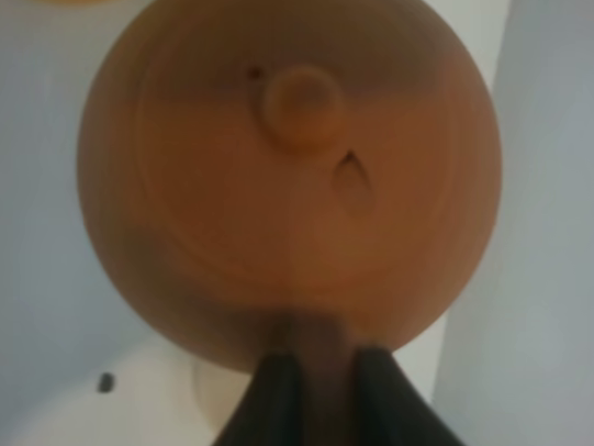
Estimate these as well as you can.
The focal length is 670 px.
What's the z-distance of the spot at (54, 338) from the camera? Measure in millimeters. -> 234 mm
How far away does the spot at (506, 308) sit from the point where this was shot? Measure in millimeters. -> 383 mm
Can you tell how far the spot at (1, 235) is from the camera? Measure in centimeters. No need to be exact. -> 21 cm
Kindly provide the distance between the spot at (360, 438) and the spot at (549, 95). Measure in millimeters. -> 278 mm
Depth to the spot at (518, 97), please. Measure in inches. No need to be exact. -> 13 in
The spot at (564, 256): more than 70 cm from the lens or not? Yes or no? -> No
